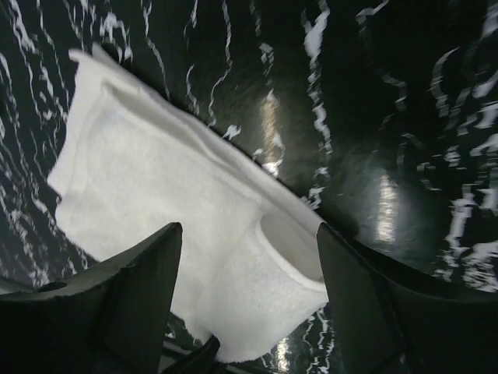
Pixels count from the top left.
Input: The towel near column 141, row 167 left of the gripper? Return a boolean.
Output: True
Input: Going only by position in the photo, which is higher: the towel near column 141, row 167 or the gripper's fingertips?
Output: The towel near column 141, row 167.
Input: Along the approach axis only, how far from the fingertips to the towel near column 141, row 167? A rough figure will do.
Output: Approximately 5 in.
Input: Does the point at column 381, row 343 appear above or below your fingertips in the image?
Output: Below.
